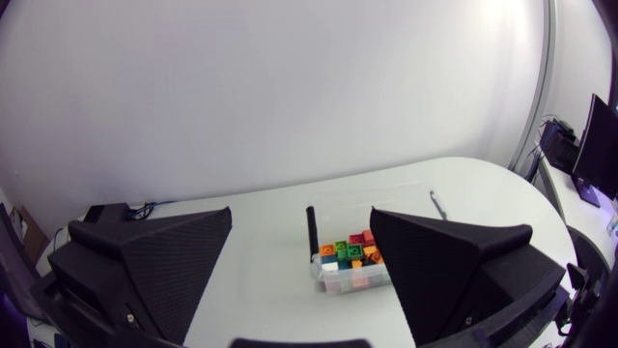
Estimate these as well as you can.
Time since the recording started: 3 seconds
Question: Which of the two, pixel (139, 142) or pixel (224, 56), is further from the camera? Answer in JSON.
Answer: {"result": "pixel (139, 142)"}

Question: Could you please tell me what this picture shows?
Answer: It shows a white table against a pale wall, with a clear container of colourful toy bricks between the two dark fingers of a gripper.

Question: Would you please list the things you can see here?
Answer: I can see a white table, a clear container of colourful bricks, a dark stick-like object, a slim pen-like object, a monitor, some cables and two black gripper fingers.

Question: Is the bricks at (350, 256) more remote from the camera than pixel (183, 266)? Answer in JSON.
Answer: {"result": true}

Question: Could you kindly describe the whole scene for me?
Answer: A white table with a rounded corner stands in front of a plain, pale wall. A clear plastic container filled with colourful bricks sits on it, near a dark stick-like object and a slim pen-like object. Black gripper fingers reach in from the left and right, and a dark monitor stands on another white surface at the right.

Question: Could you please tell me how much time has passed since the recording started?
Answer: It has been 3 seconds since the recording started.

